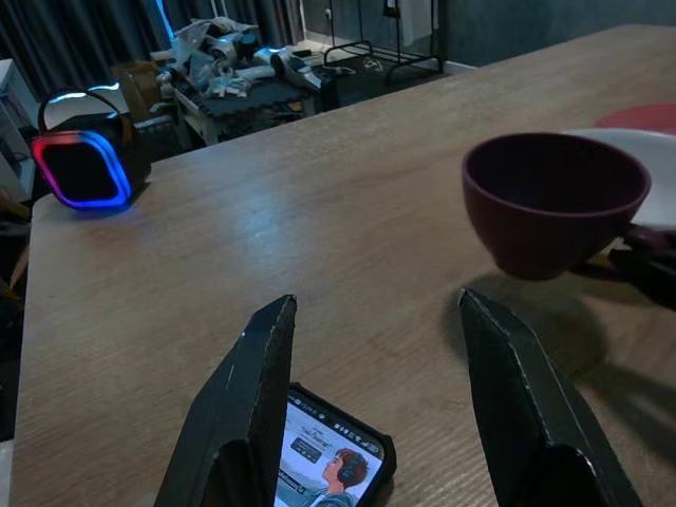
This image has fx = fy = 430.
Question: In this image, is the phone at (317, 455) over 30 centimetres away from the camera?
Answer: No.

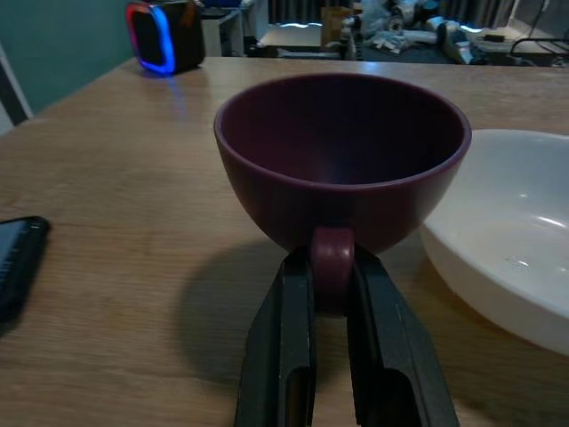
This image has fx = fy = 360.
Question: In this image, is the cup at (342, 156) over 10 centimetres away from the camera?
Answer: Yes.

